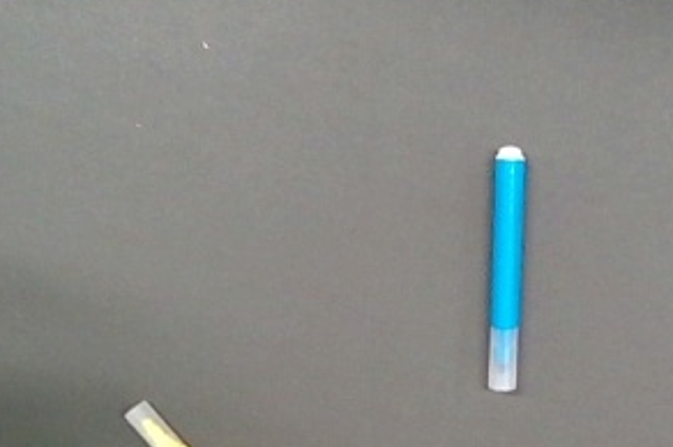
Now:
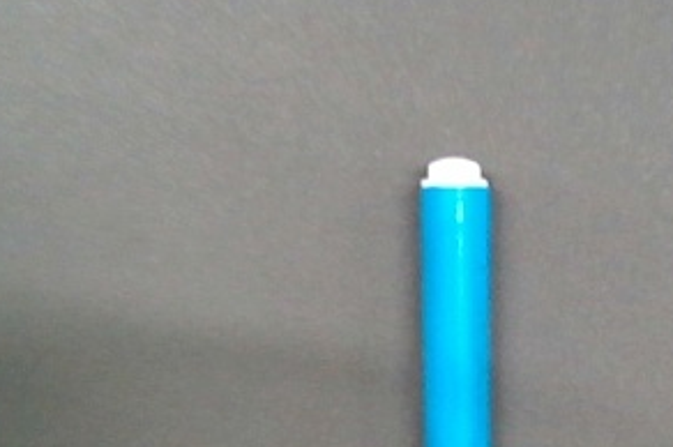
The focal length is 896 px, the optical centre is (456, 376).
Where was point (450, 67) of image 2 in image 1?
[507, 106]
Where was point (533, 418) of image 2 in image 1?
[537, 260]
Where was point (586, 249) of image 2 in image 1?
[562, 187]
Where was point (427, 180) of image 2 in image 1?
[495, 154]
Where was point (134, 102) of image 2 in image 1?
[369, 116]
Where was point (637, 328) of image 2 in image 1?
[583, 222]
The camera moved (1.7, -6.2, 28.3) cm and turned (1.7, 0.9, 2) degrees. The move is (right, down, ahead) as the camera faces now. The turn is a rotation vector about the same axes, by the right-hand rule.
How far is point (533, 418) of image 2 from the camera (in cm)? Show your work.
Same point in image 1: (537, 260)
Lens distortion: small
Without the rotation = (537, 260) rotated by (-1.7, -0.9, -2) degrees = (519, 285)
Disparity in y = 285 - 418 = -133 px
Pixels from centre = 285 - 376 = -91 px
Depth = (focal length * move down - pixels from centre * move ahead) / disparity = (896 * (-6.2) - (-91) * 28.3) / (-133) = (-5555.2 - (-2575.3)) / (-133) = -2979.9 / (-133) = 22.4 cm
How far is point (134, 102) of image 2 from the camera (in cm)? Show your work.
Same point in image 1: (369, 116)
Lens distortion: small
Without the rotation = (369, 116) rotated by (-1.7, -0.9, -2) degrees = (347, 148)
Disparity in x = 347 - 134 = 213 px
Pixels from centre = 347 - 456 = -109 px
Depth = (focal length * move right - pixels from centre * move ahead) / disparity = (896 * 1.7 - (-109) * 28.3) / 213 = (1523.2 - (-3084.7)) / 213 = 4607.9 / 213 = 21.6 cm
